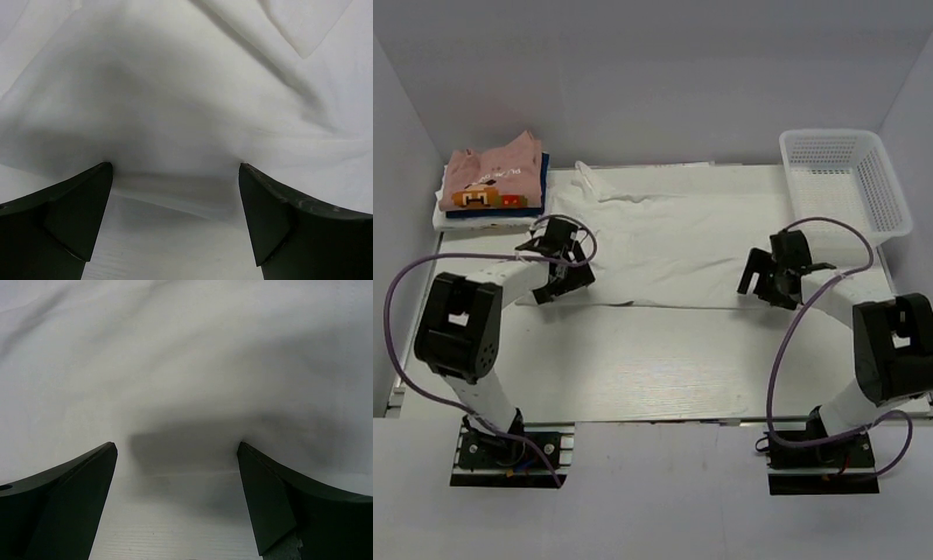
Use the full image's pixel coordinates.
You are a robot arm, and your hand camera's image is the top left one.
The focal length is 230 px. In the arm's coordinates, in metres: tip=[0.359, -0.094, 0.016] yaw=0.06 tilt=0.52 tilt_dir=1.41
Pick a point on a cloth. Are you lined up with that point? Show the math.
Cloth: at (186, 87)
Where the gripper would land: (173, 165)
Gap right in the picture ≈ 0.008 m
Gap up in the picture ≈ 0.051 m
Picture right, in the arm's axes = (cos(yaw), sin(yaw)) = (cos(0.06), sin(0.06)) = (0.998, 0.060)
Picture up, in the arm's axes = (-sin(yaw), cos(yaw)) = (-0.060, 0.998)
Move = gap right · picture right + gap up · picture up = 0.008 · (0.998, 0.060) + 0.051 · (-0.060, 0.998) = (0.005, 0.051) m
Target = tip + move = (0.359, -0.094) + (0.005, 0.051) = (0.364, -0.043) m
Length of the move = √(0.005² + 0.051²) = 0.051 m
Lined up (within 0.02 m)? 0.051 ≥ 0.02, so no
